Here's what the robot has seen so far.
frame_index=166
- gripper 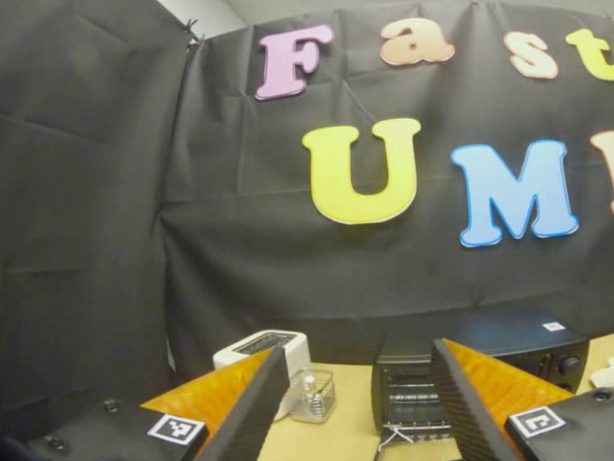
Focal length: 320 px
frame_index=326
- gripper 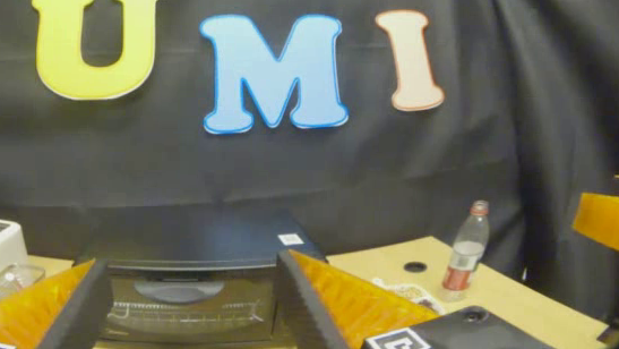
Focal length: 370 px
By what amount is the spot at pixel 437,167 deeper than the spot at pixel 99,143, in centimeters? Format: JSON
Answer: {"result_cm": 28.2}
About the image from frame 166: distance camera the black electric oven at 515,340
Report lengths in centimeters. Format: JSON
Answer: {"result_cm": 40.1}
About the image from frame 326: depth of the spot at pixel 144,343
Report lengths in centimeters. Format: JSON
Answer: {"result_cm": 49.0}
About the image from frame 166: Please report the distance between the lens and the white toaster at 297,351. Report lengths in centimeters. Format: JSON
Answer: {"result_cm": 66.0}
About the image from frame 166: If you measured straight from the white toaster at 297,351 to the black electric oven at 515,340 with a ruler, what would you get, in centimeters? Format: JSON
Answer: {"result_cm": 45.0}
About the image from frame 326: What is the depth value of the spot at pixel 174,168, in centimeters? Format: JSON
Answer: {"result_cm": 83.0}
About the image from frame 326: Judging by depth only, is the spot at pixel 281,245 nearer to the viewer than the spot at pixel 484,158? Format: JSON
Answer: {"result": true}
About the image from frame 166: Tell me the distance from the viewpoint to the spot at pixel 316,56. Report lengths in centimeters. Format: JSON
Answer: {"result_cm": 102.9}
